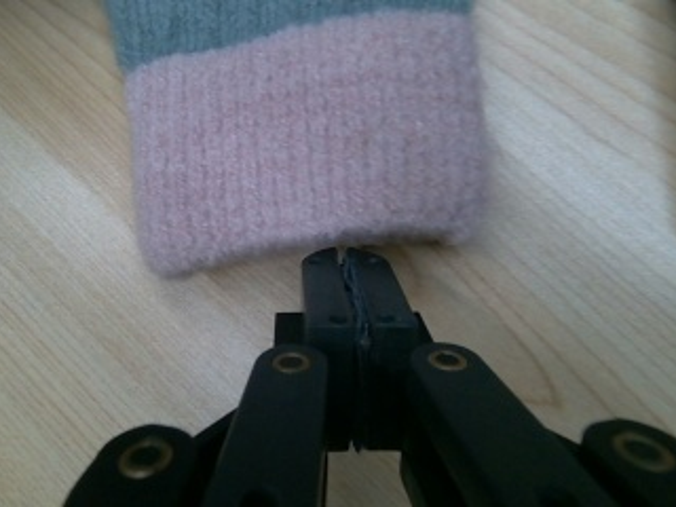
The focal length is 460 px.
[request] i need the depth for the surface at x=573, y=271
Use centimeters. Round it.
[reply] 11 centimeters
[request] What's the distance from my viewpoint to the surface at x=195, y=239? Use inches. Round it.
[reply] 4 inches
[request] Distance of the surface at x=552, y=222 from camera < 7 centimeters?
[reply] no
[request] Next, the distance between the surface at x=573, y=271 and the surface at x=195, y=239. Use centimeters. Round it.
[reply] 9 centimeters
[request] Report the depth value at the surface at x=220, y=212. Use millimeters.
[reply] 98 millimeters
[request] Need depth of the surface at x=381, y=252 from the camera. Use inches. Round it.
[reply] 4 inches
